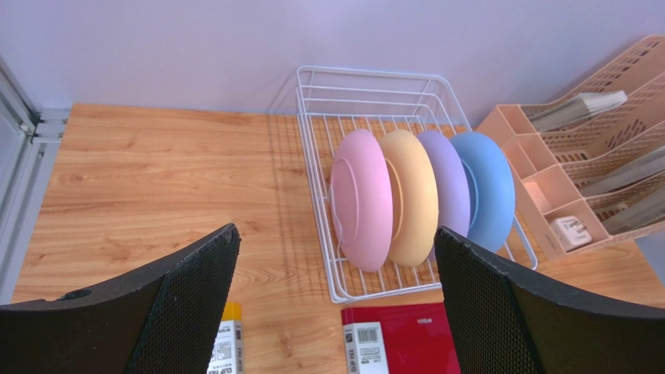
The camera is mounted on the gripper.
> Between pixel (231, 237) and pixel (134, 219), which is nearer the lens? Reply in plain English.
Pretty sure it's pixel (231, 237).
> i need the depth for pixel (608, 263)
Answer in centimetres. Reply in plain English.
Pixel (608, 263) sits about 67.9 cm away.
> Does pixel (451, 187) sit beyond the 91 cm mark from the camera?
no
> What's the distance from my viewpoint to pixel (169, 93), in centimetres? Reply in plain English.
That's 57.8 cm.
> Could you check which is nearer to the camera, pixel (157, 84) or pixel (635, 238)? Reply in plain English.
Pixel (157, 84) is in front.
> dist pixel (231, 237) to pixel (169, 93), in centimetres? Reply in plain English.
~53.8 cm
> how far is it pixel (635, 238) to pixel (451, 187)
Answer in centimetres. Reply in plain English.
Just about 65.3 cm.
